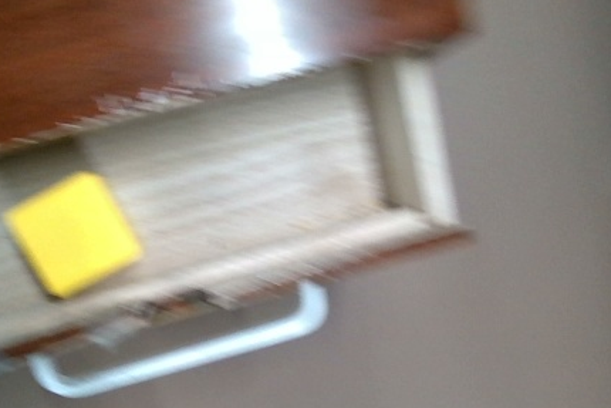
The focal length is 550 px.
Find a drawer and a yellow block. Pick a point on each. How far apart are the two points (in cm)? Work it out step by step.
Drawer: pixel (252, 191), depth ~ 34.0 cm
Yellow block: pixel (76, 238), depth ~ 28.3 cm
Offset across the image ~ 9.6 cm
Depth offset = 34.0 - 28.3 = 5.7 cm
Distance = sqrt(offset across the image**2 + depth offset**2) = sqrt(9.6**2 + 5.7**2) = 11.2 cm
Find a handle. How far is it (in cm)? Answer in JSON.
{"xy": [309, 316], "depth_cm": 32.9}
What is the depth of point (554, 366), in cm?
53.0
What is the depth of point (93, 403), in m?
0.465
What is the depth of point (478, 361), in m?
0.516
